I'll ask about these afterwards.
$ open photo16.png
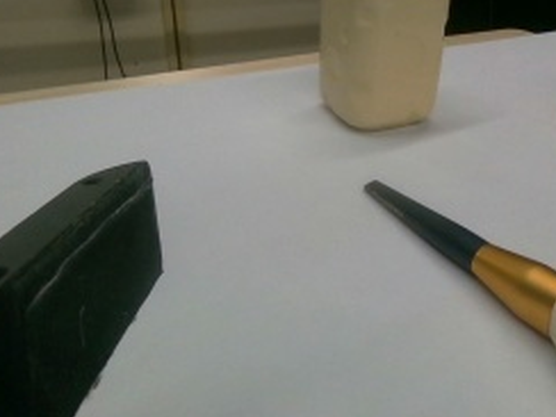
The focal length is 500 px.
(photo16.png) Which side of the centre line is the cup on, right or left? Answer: right
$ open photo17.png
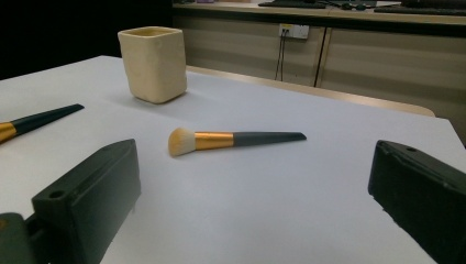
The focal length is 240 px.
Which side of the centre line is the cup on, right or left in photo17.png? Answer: left
